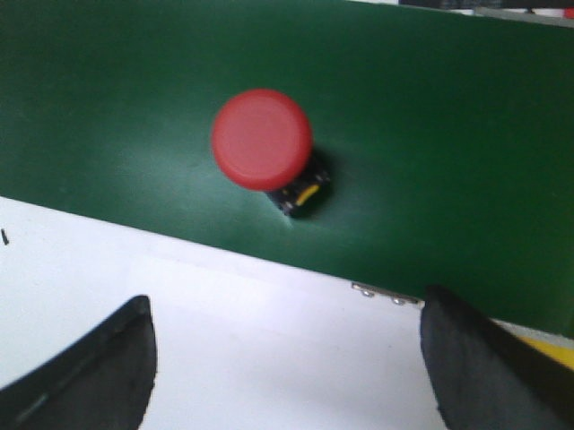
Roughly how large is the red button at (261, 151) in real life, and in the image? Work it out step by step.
Physical span: about 3.8 cm
Opposite edges: (261, 89), (261, 190)
Span in pixels = 190 - 89 = 101 px
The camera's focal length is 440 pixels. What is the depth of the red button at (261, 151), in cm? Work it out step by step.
Depth = focal length * physical span / span in pixels = 440 * 3.8 / 101 = 16.6 cm
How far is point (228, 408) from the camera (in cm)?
29.4
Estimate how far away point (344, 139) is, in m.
0.233
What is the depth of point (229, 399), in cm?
29.4
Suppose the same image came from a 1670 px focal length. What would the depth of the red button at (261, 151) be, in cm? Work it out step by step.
Depth = focal length * physical span / span in pixels = 1670 * 3.8 / 101 = 62.8 cm
